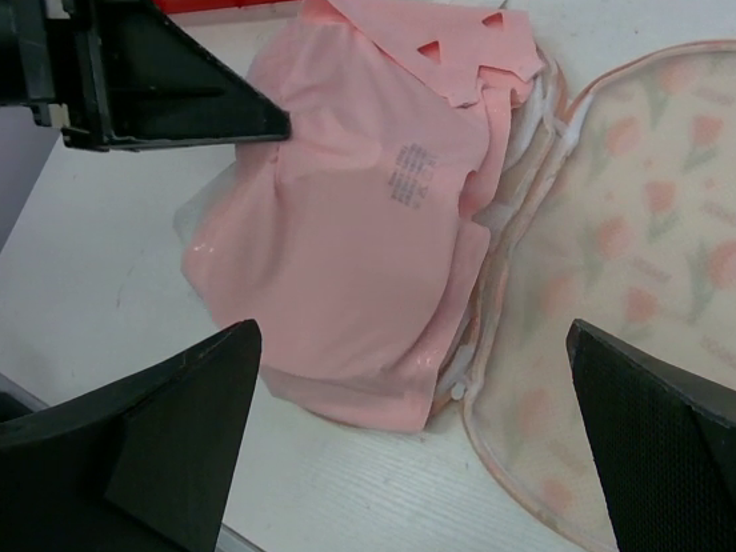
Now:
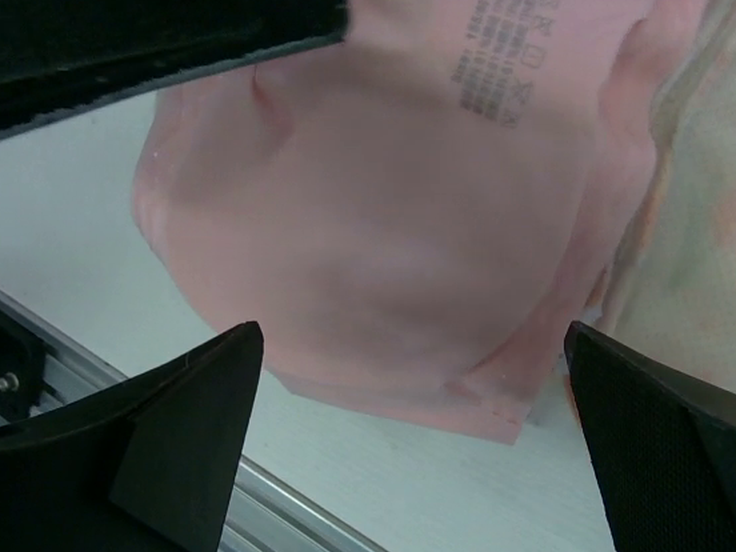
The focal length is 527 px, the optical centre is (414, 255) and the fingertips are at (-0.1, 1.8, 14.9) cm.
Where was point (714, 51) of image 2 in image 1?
[525, 213]
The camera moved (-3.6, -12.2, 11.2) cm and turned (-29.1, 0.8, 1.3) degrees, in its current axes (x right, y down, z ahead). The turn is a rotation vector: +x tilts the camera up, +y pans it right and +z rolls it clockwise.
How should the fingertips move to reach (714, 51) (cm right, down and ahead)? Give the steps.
Same point in image 1: (525, 213)
Lens distortion: small
Without the rotation = (525, 213) rotated by (29.1, -0.8, -1.3) degrees = (534, -98)
Shift in x = 534 - 714 = -180 px
Pixels from centre = 534 - 414 = 120 px
Depth = (focal length * move right - pixels from centre * move ahead) / shift = (527 * (-3.6) - 120 * 11.2) / (-180) = (-1897.2 - 1344) / (-180) = -3241.2 / (-180) = 18.0 cm
Right of the camera ~ 10.4 cm
Down from the camera ~ -7.1 cm
Offset = (right, down, depth) - fingertips = (10.4, -7.1, 18.0) - (-0.1, 1.8, 14.9) = (10.5, -8.9, 3.1) cm
If I closed now, would that point be between the fingertips? no
